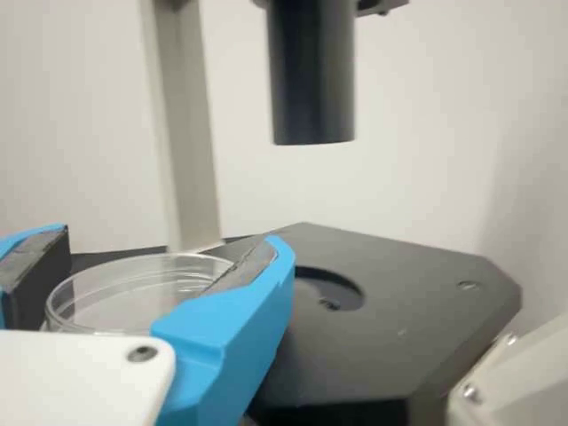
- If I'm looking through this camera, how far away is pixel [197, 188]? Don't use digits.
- two hundred seventy-four millimetres
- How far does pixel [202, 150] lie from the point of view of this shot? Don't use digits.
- two hundred seventy-one millimetres
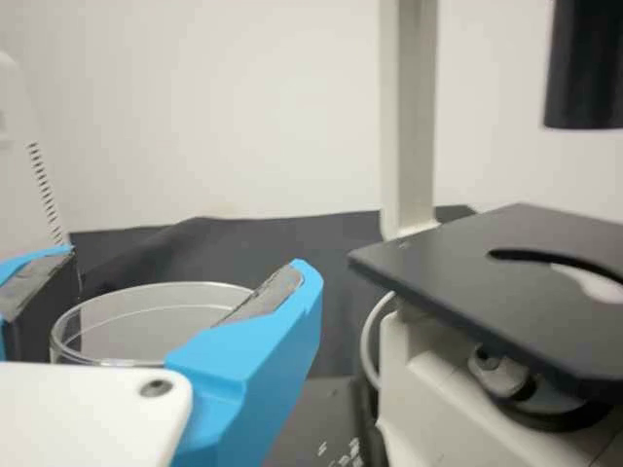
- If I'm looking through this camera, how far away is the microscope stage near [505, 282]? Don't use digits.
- two hundred fifteen millimetres
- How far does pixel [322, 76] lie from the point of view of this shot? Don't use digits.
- eight hundred thirty-two millimetres
